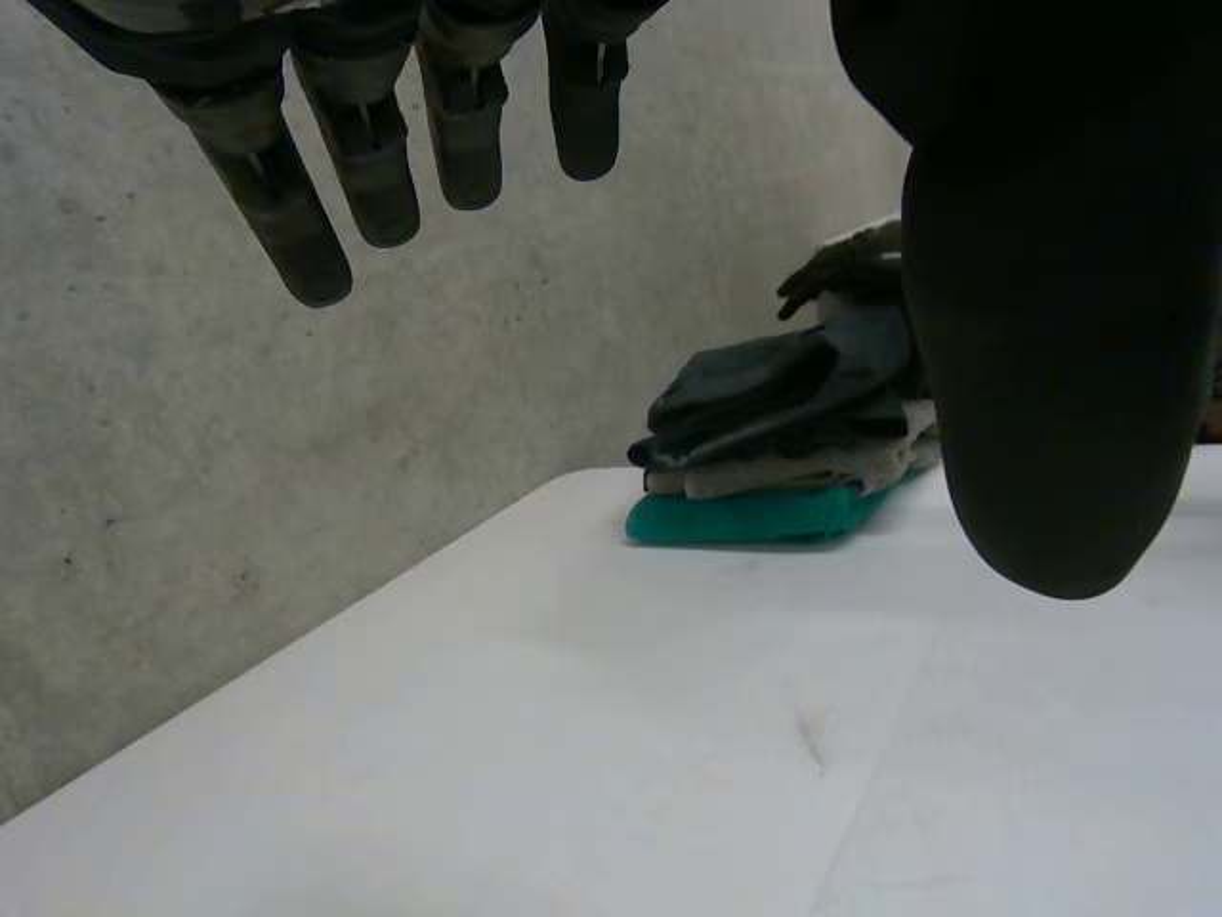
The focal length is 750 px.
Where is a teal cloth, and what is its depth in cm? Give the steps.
Location: (755, 516)
Opposite edges: (627, 524), (874, 511)
Size in the image = sqrt((874 - 627)**2 + (524 - 511)**2) = 247 px
Physical size ~ 21.0 cm
Distance = focal length * physical size / size in the image = 750 * 21.0 / 247 = 63.8 cm
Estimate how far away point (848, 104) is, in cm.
187.3
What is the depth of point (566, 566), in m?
0.691
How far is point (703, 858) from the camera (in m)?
0.334
